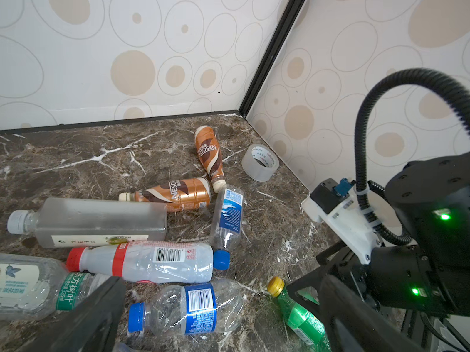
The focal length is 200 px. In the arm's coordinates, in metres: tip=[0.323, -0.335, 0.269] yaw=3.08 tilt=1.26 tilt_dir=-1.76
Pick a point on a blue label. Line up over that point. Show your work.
Blue label: pixel (200, 295)
Going straight down, the gripper lands at: (149, 349)
Offset right in the picture ≈ 0.050 m
Offset up in the picture ≈ 0.051 m
Picture right, in the arm's axes = (cos(yaw), sin(yaw)) = (cos(3.08), sin(3.08)) = (-0.998, 0.062)
Picture up, in the arm's axes = (-sin(yaw), cos(yaw)) = (-0.062, -0.998)
Move = offset right · picture right + offset up · picture up = 0.050 · (-0.998, 0.062) + 0.051 · (-0.062, -0.998) = (-0.053, -0.048) m
Goal = tip + move = (0.323, -0.335) + (-0.053, -0.048) = (0.270, -0.383) m
Distance to move = √((-0.053)² + (-0.048)²) = 0.072 m
Lined up before the move (within 0.02 m)? 0.072 ≥ 0.02, so no
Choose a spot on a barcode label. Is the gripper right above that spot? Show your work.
Barcode label: pixel (165, 254)
Going straight down, the gripper lands at: (149, 349)
Offset right in the picture ≈ -0.007 m, after correcting for the viewing angle (in raw pixels, the point is right of the landing spot)
Offset up in the picture ≈ 0.097 m
Picture right, in the arm's axes = (cos(yaw), sin(yaw)) = (cos(3.08), sin(3.08)) = (-0.998, 0.062)
Picture up, in the arm's axes = (-sin(yaw), cos(yaw)) = (-0.062, -0.998)
Move = offset right · picture right + offset up · picture up = -0.007 · (-0.998, 0.062) + 0.097 · (-0.062, -0.998) = (0.001, -0.097) m
Goal = tip + move = (0.323, -0.335) + (0.001, -0.097) = (0.324, -0.432) m
Distance to move = √(0.001² + (-0.097)²) = 0.097 m
Lined up (within 0.02 m)? 0.097 ≥ 0.02, so no
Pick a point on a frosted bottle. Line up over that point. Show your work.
Frosted bottle: pixel (71, 221)
Going straight down, the gripper lands at: (149, 349)
Offset right in the picture ≈ -0.143 m
Offset up in the picture ≈ 0.121 m
Picture right, in the arm's axes = (cos(yaw), sin(yaw)) = (cos(3.08), sin(3.08)) = (-0.998, 0.062)
Picture up, in the arm's axes = (-sin(yaw), cos(yaw)) = (-0.062, -0.998)
Move = offset right · picture right + offset up · picture up = -0.143 · (-0.998, 0.062) + 0.121 · (-0.062, -0.998) = (0.135, -0.130) m
Goal = tip + move = (0.323, -0.335) + (0.135, -0.130) = (0.458, -0.465) m
Distance to move = √(0.135² + (-0.130)²) = 0.187 m
Lined up before the move (within 0.02 m)? 0.187 ≥ 0.02, so no
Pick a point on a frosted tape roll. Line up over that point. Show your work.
Frosted tape roll: pixel (259, 167)
Going straight down, the gripper lands at: (149, 349)
Offset right in the picture ≈ 0.196 m
Offset up in the picture ≈ 0.351 m
Picture right, in the arm's axes = (cos(yaw), sin(yaw)) = (cos(3.08), sin(3.08)) = (-0.998, 0.062)
Picture up, in the arm's axes = (-sin(yaw), cos(yaw)) = (-0.062, -0.998)
Move = offset right · picture right + offset up · picture up = 0.196 · (-0.998, 0.062) + 0.351 · (-0.062, -0.998) = (-0.217, -0.338) m
Goal = tip + move = (0.323, -0.335) + (-0.217, -0.338) = (0.106, -0.673) m
Distance to move = √((-0.217)² + (-0.338)²) = 0.402 m
Lined up before the move (within 0.02 m)? 0.402 ≥ 0.02, so no
